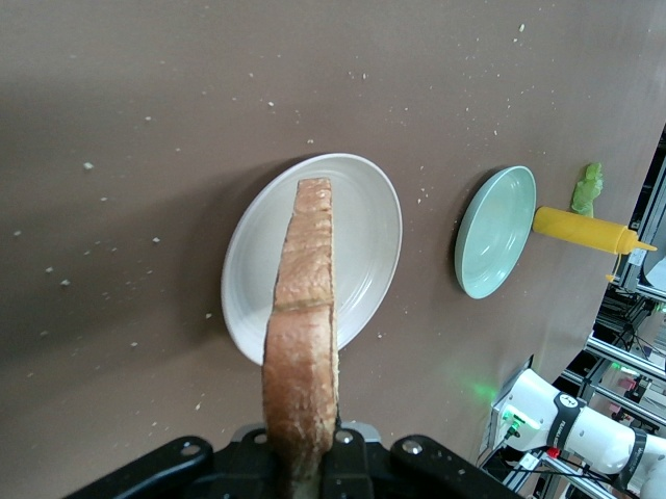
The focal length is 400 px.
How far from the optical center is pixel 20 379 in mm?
243

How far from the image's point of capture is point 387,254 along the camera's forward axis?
1.371ft

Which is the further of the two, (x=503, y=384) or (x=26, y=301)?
(x=503, y=384)

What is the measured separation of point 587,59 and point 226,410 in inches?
28.80

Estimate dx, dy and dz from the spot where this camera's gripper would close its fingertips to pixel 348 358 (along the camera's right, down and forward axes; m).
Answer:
(0.024, 0.059, 0.305)

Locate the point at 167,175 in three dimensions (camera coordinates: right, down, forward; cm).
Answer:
(-11.0, -5.1, 26.1)

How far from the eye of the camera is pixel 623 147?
3.115 feet

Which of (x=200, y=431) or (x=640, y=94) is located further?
(x=640, y=94)

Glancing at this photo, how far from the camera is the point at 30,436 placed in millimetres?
258

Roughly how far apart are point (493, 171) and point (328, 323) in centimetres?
50.8

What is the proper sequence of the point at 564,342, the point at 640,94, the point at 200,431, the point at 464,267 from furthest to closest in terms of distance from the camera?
the point at 564,342
the point at 640,94
the point at 464,267
the point at 200,431

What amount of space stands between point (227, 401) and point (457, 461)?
11.86 inches

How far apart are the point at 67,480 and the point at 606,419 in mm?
986

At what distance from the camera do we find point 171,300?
0.293 meters

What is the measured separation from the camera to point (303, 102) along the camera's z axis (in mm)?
312

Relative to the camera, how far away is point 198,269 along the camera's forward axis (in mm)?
299

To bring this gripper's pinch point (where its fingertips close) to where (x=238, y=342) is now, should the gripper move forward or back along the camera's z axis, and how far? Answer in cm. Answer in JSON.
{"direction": "forward", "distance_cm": 15.1}

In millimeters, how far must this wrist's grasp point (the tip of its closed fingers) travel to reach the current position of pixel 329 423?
58

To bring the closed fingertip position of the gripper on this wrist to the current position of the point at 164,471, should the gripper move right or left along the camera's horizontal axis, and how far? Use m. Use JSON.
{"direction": "left", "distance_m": 0.033}

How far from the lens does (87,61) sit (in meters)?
0.214

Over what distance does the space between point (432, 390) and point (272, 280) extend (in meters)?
0.443

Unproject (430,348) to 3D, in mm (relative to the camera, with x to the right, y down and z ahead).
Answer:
(141, 143, 606)

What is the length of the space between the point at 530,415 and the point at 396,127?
80.9 cm

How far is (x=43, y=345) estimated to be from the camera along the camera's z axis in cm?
24.5

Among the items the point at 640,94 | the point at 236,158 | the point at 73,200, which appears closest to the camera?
the point at 73,200

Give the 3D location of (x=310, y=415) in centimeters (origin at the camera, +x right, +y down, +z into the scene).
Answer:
(-0.7, 4.3, 10.6)

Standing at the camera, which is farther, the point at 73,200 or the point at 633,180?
the point at 633,180
